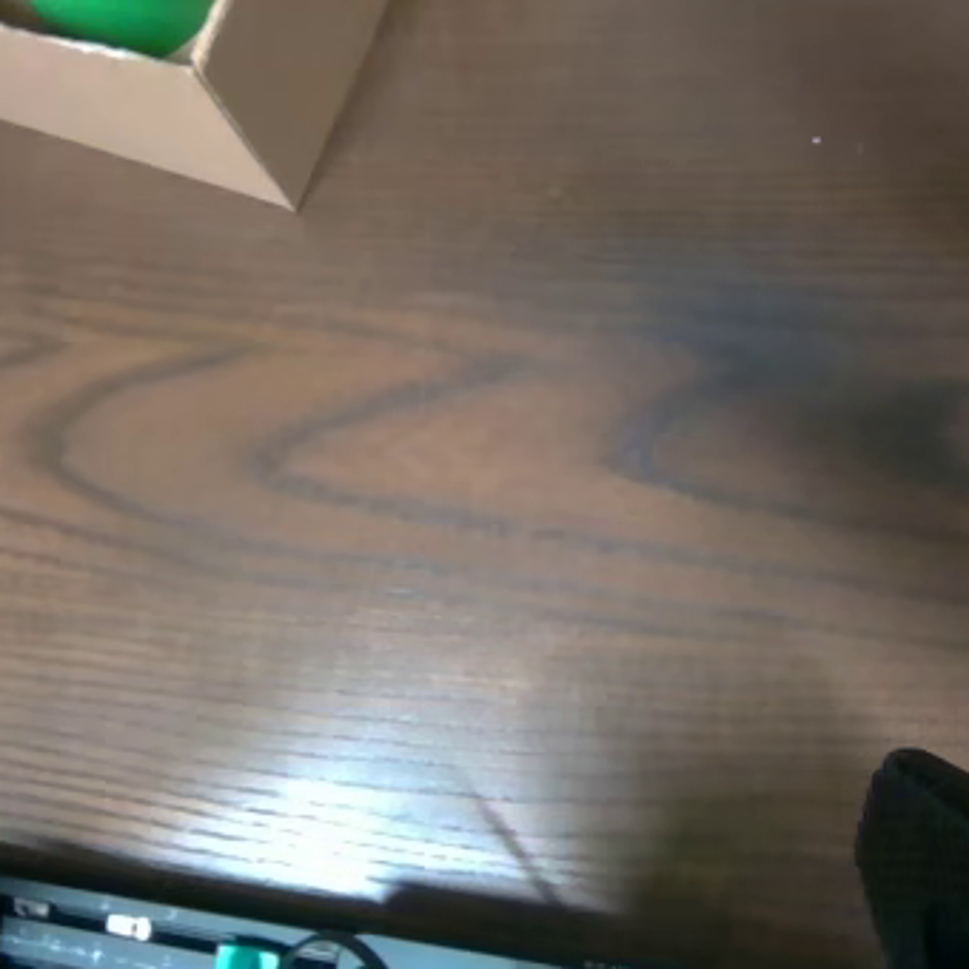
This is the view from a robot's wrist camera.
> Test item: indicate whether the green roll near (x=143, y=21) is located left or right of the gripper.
That's left.
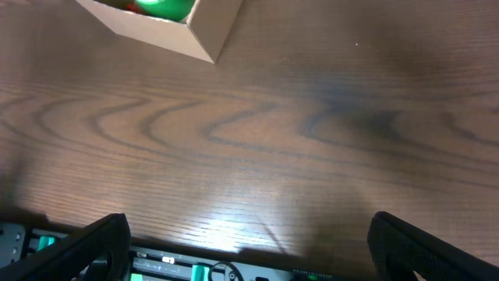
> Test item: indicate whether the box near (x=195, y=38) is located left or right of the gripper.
That's left.
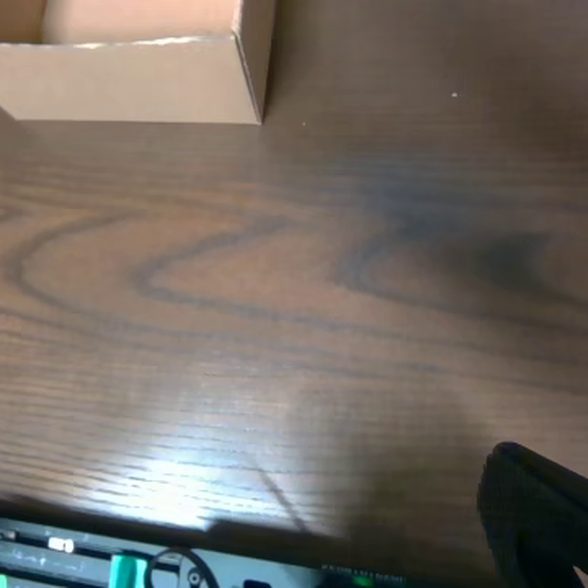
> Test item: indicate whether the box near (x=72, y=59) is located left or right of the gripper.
That's left.
